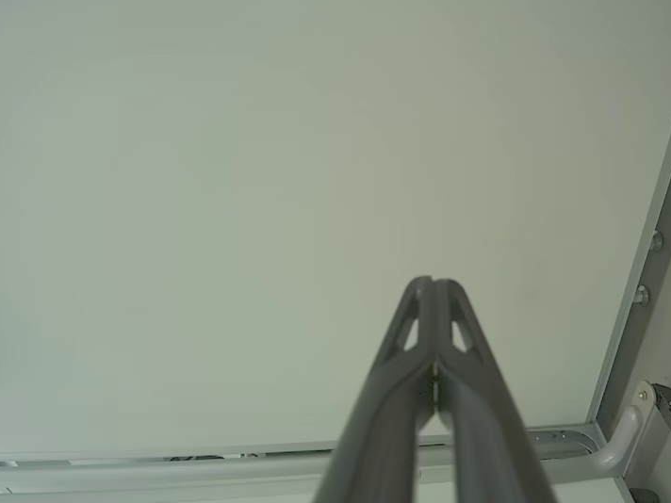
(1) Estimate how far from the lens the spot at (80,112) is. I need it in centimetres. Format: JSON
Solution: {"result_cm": 56.7}
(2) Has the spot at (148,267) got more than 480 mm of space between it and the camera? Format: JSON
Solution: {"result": true}
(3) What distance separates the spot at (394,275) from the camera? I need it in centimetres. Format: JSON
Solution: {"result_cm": 66.4}
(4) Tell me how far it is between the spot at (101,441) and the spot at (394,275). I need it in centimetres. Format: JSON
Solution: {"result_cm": 55.4}
